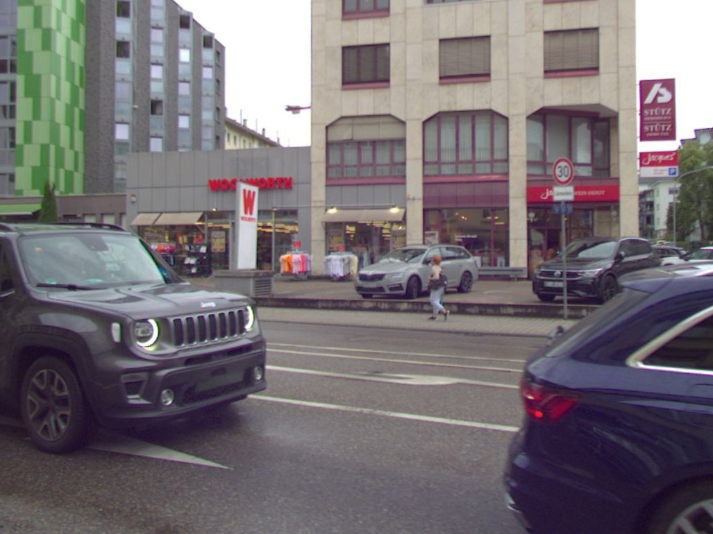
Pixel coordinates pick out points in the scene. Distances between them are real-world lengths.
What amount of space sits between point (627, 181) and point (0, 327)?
25.4 metres

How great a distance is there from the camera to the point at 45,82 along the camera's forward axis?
39.8 meters

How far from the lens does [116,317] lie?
4.81 metres

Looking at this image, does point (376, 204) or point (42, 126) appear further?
point (42, 126)

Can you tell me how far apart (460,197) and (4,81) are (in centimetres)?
2860

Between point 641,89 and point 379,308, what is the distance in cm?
1605

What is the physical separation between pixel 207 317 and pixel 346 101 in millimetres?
25405

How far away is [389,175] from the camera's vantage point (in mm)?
29471

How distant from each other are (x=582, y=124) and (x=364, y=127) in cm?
950

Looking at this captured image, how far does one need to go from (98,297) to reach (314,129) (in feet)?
82.6

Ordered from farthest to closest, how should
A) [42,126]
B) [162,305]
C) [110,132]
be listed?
1. [110,132]
2. [42,126]
3. [162,305]

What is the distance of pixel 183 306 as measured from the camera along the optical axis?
5.29 meters

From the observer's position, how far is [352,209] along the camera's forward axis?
2960 cm

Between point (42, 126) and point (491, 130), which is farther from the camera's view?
point (42, 126)

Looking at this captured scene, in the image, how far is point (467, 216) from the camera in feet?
102

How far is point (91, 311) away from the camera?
484 centimetres

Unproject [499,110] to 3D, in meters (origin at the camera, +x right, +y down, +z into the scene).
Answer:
(5.87, -6.23, 27.99)

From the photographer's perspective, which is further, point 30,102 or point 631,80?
point 30,102

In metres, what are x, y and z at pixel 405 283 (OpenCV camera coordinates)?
(1.30, 0.42, 18.24)

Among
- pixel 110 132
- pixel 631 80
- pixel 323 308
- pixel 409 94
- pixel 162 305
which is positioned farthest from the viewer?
pixel 110 132

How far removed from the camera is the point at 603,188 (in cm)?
2687

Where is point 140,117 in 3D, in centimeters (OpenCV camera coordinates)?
(-1542, -1042, 4944)

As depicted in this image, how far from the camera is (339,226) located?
2902cm
